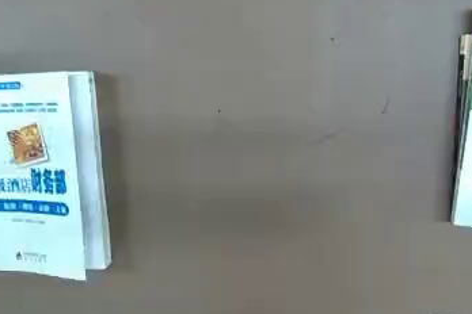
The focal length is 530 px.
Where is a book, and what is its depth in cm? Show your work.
Pixel: (29, 127)
Endpoints: (22, 75), (41, 273)
Size in pixels = sqrt((41 - 22)^2 + (273 - 75)^2) = 199 px
Actual size: about 23.4 cm
Depth = focal length * actual size / size in pixels = 530 * 23.4 / 199 = 62.3 cm
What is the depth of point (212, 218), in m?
0.634
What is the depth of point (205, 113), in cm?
61.8
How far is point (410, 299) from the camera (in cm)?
62.7
